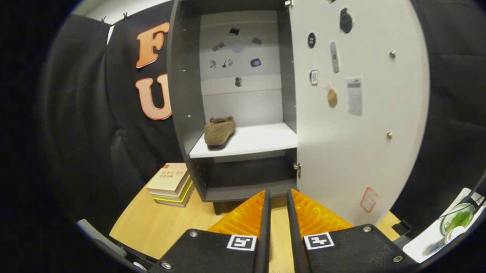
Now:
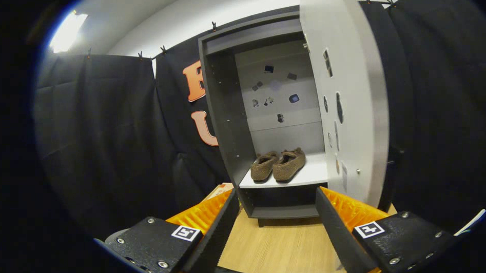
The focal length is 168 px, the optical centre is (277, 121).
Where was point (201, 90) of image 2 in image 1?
[153, 55]
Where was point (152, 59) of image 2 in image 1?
[110, 26]
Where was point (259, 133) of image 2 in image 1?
[212, 98]
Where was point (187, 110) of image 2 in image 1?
[131, 78]
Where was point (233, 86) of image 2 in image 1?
[194, 43]
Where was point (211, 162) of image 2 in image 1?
[152, 140]
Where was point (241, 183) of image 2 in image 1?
[192, 152]
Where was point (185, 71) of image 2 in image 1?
[139, 36]
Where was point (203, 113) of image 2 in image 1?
[149, 80]
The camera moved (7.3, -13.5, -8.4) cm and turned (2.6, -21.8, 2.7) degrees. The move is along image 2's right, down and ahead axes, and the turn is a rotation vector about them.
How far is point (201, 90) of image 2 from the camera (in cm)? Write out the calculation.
Same point in image 1: (153, 55)
Lens distortion: too large to triangulate
Depth by eye ≈ 101.6 cm
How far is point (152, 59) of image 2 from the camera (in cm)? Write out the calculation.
Same point in image 1: (110, 26)
Lens distortion: too large to triangulate
Depth by eye ≈ 106.2 cm
